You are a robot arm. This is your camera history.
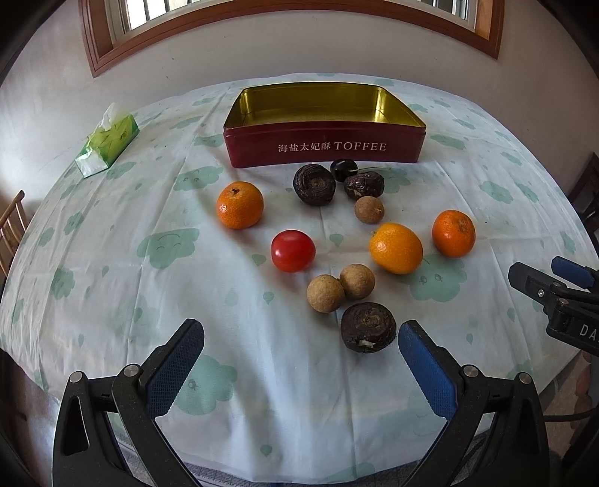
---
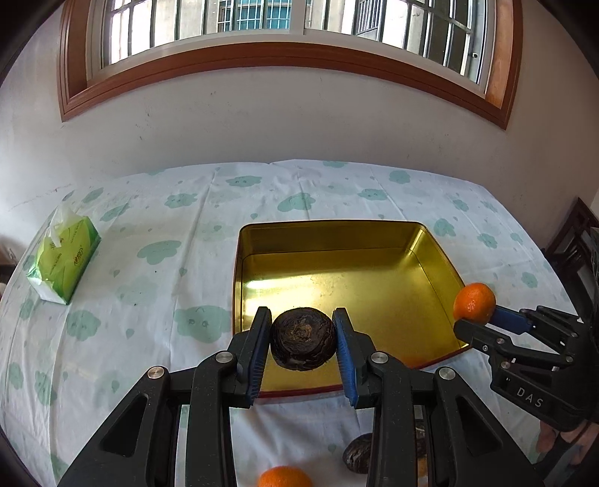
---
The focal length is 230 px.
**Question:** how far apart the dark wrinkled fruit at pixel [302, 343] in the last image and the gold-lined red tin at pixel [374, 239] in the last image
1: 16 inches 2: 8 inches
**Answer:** 2

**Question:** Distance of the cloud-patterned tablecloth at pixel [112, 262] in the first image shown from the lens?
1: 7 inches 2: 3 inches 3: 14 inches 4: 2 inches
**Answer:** 1

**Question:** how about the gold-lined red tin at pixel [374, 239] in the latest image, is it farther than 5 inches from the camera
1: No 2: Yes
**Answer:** 2

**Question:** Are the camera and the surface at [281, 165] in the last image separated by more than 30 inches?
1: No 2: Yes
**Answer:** 1

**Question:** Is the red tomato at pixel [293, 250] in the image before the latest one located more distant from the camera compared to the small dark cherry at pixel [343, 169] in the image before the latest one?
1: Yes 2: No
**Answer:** 2

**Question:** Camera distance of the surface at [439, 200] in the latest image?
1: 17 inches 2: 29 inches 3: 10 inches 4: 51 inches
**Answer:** 1

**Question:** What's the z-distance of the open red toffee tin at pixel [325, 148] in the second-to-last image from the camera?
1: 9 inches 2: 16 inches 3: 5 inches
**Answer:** 1

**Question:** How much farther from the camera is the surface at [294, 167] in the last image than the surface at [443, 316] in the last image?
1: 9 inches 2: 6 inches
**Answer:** 1

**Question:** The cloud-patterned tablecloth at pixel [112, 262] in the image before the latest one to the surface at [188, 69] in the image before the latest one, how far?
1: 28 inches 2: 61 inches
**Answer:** 1

